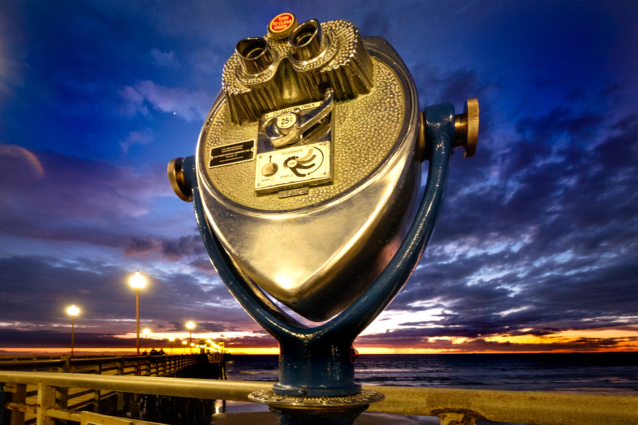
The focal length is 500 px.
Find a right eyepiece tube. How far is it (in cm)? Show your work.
Pixel: (306, 41)
Opposite edges: (300, 61), (314, 19)
Apparent size = sqrt((314 - 300)^2 + (61 - 19)^2) = 44 px
Actual size ≈ 5.1 cm
Depth = focal length * actual size / apparent size = 500 * 5.1 / 44 = 58.0 cm
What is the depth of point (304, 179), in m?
0.556
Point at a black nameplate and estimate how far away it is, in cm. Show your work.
Pixel: (231, 153)
Opposite edges: (208, 160), (254, 148)
Apparent size = sqrt((254 - 208)^2 + (160 - 148)^2) = 48 px
Actual size ≈ 5.8 cm
Depth = focal length * actual size / apparent size = 500 * 5.8 / 48 = 60.4 cm
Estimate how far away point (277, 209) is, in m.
0.556
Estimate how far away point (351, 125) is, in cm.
57.8
